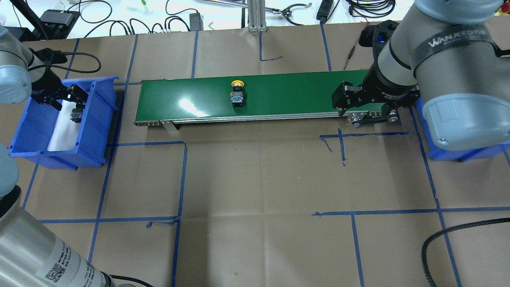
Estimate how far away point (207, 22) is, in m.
1.221
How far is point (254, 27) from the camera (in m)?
1.049
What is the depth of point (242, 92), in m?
0.854
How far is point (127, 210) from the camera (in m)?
0.812
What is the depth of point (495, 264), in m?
0.712
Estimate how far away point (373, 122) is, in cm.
86.0
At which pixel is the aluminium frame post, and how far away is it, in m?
(256, 9), 0.978 m
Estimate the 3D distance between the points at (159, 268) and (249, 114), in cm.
49.7
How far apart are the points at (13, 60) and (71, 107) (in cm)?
37.3
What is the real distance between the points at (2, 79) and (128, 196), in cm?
41.8
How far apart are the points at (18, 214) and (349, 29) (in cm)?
108.6
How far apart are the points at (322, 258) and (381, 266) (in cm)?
15.0
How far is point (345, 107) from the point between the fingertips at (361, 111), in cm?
7.0
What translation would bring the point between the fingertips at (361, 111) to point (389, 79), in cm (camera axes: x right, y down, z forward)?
-2.5, -2.9, -17.6
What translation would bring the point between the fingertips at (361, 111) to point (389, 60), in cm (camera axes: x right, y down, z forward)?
-3.5, -5.0, -19.6
